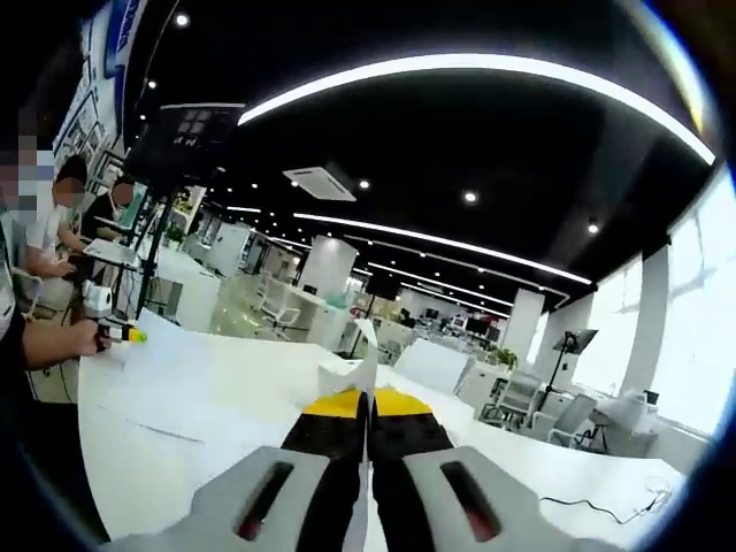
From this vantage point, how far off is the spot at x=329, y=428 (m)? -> 0.077 m
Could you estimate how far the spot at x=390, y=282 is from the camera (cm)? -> 421.4 cm
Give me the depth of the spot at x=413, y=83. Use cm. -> 159.5 cm
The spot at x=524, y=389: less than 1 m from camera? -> No
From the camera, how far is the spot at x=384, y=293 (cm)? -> 417.9 cm
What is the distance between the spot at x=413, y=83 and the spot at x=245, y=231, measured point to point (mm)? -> 2328 mm
